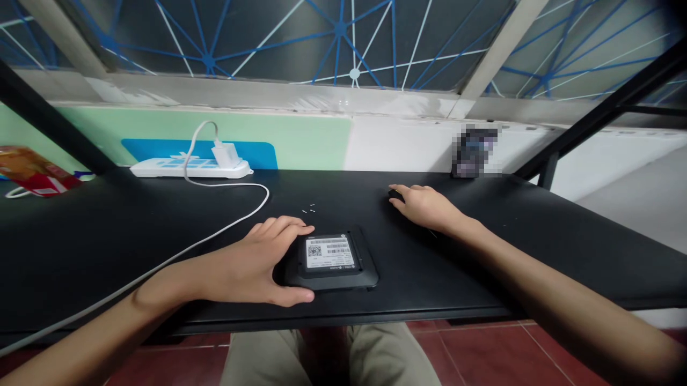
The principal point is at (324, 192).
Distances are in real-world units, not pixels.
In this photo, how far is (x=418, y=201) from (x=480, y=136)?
0.34 metres

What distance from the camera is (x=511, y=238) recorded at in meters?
0.45

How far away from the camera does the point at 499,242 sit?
8.18 inches

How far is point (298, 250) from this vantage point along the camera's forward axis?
0.22m

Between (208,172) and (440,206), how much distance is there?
0.46 m

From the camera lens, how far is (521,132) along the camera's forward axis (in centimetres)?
41.3

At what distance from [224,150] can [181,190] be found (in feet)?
0.53

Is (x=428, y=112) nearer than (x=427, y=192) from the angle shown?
No

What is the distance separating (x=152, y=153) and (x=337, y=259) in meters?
0.53

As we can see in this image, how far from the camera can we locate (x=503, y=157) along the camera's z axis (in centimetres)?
41.7

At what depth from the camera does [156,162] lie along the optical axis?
1.323ft

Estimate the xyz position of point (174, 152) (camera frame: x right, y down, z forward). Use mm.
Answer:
(-370, -130, 421)

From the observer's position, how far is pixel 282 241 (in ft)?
0.66

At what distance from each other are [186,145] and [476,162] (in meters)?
0.72

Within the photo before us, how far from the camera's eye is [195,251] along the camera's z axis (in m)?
0.23

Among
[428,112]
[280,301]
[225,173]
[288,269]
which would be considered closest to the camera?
[280,301]

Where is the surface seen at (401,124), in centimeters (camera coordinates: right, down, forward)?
(18.5, -21.6, 40.7)

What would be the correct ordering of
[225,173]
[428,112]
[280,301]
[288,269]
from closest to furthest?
[280,301] → [288,269] → [225,173] → [428,112]

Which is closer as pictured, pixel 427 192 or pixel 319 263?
pixel 319 263

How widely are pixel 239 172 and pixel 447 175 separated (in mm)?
556

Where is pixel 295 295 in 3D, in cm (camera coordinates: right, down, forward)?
(-2.8, 13.5, 16.8)

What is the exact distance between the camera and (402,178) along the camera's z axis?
1.594ft
